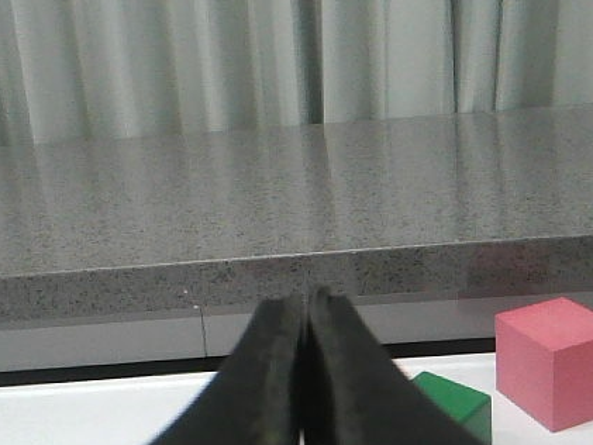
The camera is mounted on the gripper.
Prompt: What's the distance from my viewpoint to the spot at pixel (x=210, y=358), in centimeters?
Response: 58.5 centimeters

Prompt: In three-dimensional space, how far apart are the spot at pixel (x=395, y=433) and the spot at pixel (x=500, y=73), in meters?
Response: 1.128 meters

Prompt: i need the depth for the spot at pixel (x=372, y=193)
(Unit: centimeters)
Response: 70.0 centimeters

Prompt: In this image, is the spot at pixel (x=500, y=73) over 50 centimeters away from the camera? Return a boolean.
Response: True

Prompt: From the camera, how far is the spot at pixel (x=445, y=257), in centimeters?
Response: 54.0 centimeters

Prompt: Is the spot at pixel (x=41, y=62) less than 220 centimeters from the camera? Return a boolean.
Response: True

